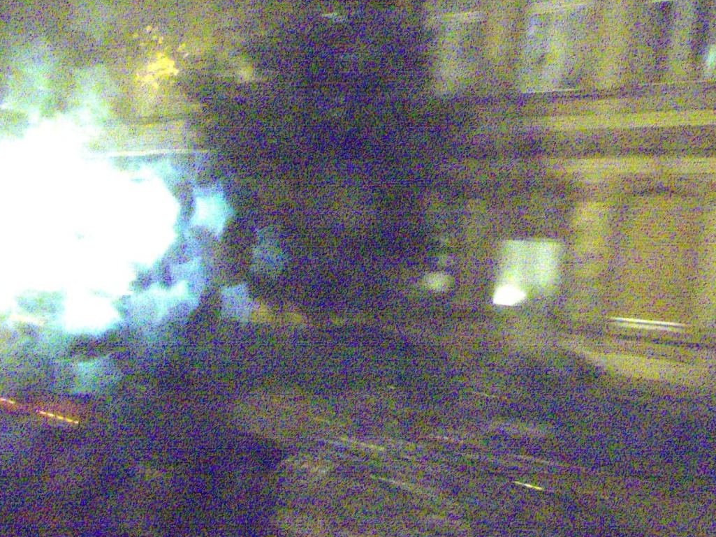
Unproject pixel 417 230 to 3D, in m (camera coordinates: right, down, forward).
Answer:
(0.80, -0.48, 9.48)

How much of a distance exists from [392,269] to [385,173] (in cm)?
172

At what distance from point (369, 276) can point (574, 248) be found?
3.73 m

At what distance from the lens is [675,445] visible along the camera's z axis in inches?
287

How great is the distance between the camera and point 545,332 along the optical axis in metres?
11.3

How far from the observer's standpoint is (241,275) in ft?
32.8

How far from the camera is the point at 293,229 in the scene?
906 centimetres

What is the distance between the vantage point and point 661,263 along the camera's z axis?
10.7 metres

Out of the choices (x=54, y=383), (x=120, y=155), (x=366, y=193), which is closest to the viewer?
(x=54, y=383)

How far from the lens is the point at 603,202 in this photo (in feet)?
36.4

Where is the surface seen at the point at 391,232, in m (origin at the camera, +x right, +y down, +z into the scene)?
(0.46, -0.46, 9.46)

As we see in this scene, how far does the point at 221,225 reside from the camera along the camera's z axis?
421 inches

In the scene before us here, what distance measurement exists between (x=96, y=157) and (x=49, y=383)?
50.0 feet

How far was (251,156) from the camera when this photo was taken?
412 inches

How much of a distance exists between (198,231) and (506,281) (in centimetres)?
531

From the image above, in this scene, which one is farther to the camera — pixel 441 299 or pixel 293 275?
pixel 441 299

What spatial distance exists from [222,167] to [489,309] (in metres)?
5.10

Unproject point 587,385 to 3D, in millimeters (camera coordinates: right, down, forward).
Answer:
(2974, 1459, 8884)

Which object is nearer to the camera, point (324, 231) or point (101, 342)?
point (101, 342)

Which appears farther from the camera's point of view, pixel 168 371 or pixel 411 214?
pixel 411 214

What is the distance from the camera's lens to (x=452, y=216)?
11.9 meters

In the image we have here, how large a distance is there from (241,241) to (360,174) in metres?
2.12

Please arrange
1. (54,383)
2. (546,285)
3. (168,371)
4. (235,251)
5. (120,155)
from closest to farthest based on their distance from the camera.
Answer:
(54,383) < (168,371) < (235,251) < (546,285) < (120,155)
